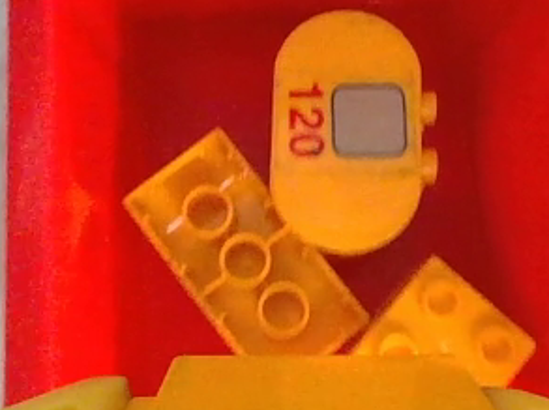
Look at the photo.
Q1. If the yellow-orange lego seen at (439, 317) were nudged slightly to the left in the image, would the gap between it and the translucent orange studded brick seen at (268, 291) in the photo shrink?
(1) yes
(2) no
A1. 1

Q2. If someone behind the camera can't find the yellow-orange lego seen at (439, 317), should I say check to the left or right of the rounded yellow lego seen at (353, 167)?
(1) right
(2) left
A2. 1

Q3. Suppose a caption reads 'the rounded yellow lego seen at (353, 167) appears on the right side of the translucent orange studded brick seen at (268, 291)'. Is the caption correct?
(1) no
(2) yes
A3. 2

